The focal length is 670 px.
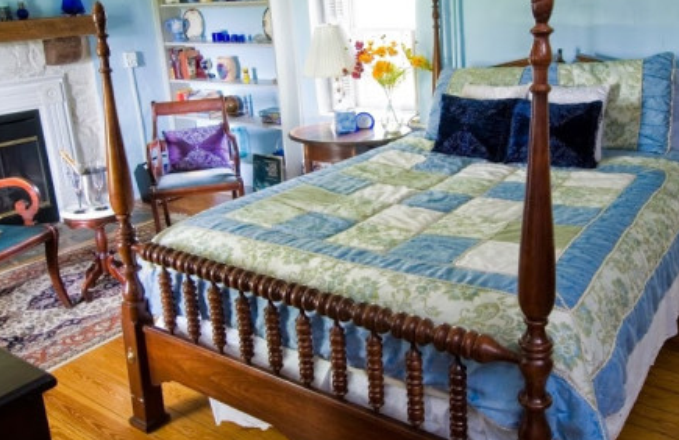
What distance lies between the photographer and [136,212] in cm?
510

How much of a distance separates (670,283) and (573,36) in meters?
1.61

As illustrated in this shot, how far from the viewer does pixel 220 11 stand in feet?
16.5

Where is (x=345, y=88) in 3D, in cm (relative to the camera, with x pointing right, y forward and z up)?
(5, 456, 91)

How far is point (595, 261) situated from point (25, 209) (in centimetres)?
297

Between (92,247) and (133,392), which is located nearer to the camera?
(133,392)

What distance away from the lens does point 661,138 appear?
2999 mm

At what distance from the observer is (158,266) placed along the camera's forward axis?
2380 millimetres

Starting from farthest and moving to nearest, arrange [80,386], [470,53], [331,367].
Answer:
1. [470,53]
2. [80,386]
3. [331,367]

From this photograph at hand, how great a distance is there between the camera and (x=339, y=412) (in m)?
2.00

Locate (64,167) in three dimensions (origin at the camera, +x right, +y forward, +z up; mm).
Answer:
(-1983, 4966, 389)

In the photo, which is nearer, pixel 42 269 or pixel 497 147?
pixel 497 147

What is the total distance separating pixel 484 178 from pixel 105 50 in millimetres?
1606

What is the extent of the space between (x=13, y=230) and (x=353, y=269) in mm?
2262

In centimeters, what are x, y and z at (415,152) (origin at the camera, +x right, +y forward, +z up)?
(39, 338, 35)

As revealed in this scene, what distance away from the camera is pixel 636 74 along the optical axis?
307cm

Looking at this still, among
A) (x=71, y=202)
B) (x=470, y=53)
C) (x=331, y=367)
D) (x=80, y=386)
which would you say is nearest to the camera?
(x=331, y=367)

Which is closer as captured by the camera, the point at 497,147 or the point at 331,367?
the point at 331,367

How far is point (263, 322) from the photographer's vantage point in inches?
85.8

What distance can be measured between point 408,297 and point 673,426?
3.96 feet

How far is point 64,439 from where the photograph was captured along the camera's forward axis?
2615 mm

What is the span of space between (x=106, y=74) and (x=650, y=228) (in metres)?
1.92

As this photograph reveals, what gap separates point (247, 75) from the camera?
495 cm
